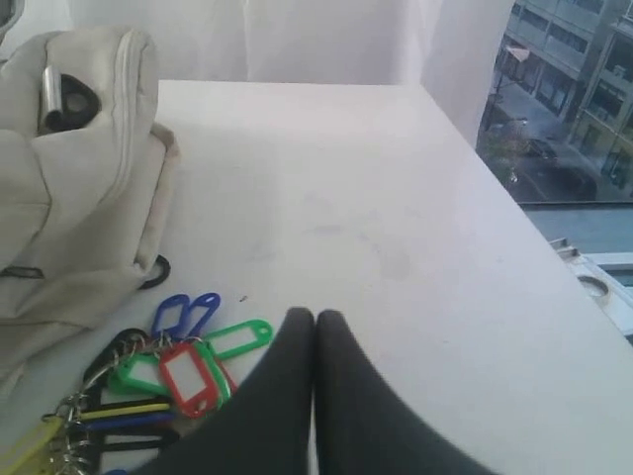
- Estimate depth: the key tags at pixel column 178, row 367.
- 0.286 metres
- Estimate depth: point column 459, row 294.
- 0.373 metres
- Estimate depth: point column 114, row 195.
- 0.273 metres
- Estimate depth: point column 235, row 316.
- 0.341 metres
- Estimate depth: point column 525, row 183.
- 2.023 metres
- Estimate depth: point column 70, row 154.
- 0.249 metres
